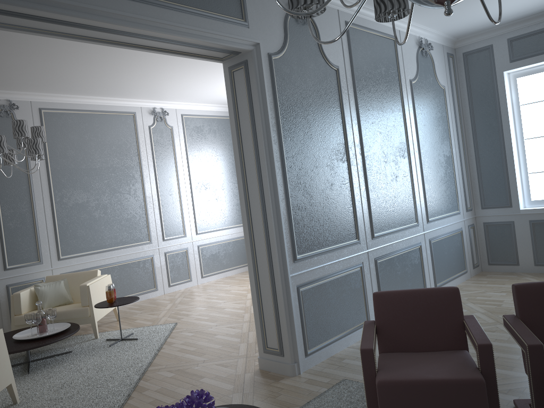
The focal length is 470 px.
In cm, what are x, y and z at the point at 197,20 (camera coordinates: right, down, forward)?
(-44, -104, 279)

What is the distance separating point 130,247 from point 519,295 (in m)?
5.08

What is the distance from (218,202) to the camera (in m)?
7.48

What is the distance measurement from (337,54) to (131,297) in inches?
117

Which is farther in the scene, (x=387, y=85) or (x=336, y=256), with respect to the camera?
(x=387, y=85)

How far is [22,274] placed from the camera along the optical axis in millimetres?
5332

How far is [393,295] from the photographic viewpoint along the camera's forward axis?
2519mm

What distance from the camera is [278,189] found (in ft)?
10.3

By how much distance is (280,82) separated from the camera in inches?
129

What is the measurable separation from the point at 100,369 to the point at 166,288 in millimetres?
2941

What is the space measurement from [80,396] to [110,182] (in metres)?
3.44

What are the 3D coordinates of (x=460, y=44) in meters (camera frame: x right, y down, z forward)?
(2.21, -1.77, 5.52)

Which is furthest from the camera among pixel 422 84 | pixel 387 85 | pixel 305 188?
pixel 422 84

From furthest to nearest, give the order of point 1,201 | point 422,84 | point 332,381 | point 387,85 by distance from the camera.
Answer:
point 1,201
point 422,84
point 387,85
point 332,381

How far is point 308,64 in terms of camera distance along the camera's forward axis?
352 cm

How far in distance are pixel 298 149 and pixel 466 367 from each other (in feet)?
5.93

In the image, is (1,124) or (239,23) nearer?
(239,23)

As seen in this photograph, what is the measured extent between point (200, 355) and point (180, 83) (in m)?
3.49

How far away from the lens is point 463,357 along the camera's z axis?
7.34 ft

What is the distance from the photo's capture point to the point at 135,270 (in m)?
6.35

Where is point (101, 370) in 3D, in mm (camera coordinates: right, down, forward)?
(-1345, 1377, 3710)

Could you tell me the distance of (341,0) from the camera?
5.18ft

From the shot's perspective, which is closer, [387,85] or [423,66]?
[387,85]
